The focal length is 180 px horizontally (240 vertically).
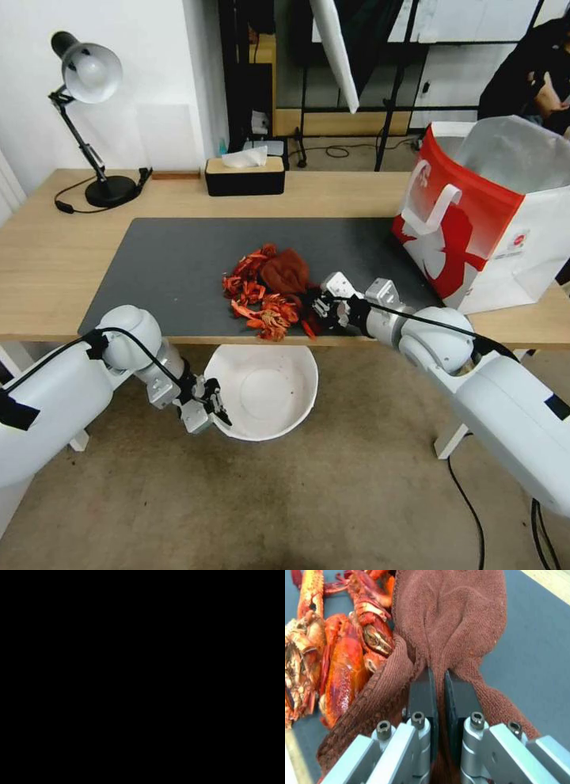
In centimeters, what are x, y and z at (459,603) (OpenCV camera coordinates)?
(2.7, -4.8, 15.0)

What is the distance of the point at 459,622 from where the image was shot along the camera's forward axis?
143mm

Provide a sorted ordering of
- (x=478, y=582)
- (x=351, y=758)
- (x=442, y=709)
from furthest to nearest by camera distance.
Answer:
(x=478, y=582)
(x=442, y=709)
(x=351, y=758)

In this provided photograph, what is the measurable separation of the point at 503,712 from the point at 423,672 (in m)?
0.057

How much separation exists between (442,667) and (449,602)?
0.052 m

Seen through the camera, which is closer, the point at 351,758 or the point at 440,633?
the point at 351,758

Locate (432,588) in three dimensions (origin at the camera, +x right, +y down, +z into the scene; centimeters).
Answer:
(0.4, -6.0, 15.6)

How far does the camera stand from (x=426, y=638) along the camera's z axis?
136 millimetres

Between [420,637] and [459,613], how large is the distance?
0.038m

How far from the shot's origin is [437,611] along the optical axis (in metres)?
0.152

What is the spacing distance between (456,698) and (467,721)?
0.047 feet

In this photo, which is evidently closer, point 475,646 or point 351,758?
point 351,758

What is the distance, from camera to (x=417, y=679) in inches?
4.53

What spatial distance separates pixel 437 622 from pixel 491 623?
4.3 cm

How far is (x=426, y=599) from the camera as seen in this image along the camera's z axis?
152 mm

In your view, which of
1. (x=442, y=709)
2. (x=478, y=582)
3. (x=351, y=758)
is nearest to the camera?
(x=351, y=758)

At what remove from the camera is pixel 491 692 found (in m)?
0.121

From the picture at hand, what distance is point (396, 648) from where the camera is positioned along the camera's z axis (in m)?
0.131

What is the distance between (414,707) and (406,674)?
3.4cm

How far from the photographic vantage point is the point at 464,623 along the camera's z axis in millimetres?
137

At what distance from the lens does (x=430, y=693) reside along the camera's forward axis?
10.3cm

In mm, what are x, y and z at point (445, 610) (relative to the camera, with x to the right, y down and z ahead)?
(16, -43, 150)
